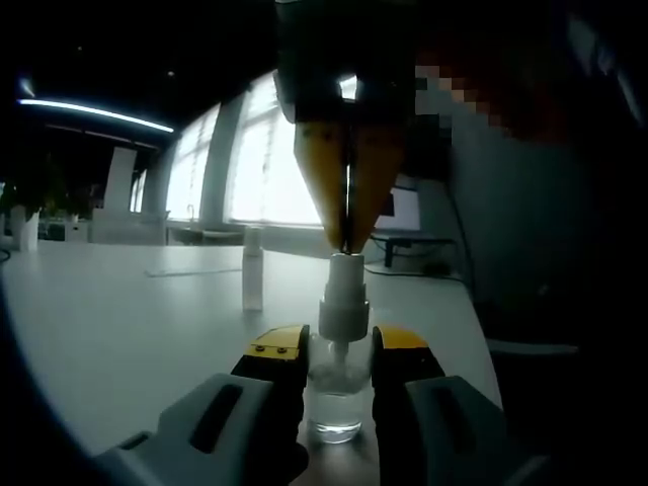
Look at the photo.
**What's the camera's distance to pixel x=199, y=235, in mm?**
1640 mm

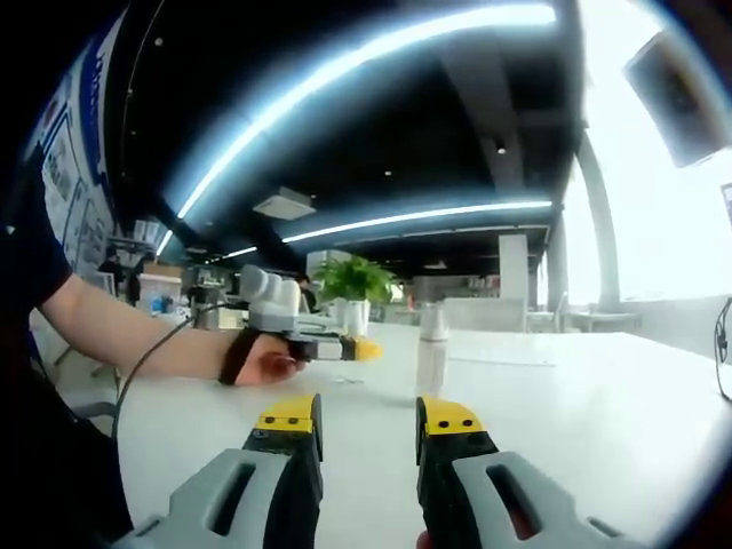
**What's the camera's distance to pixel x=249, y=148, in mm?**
2488 mm

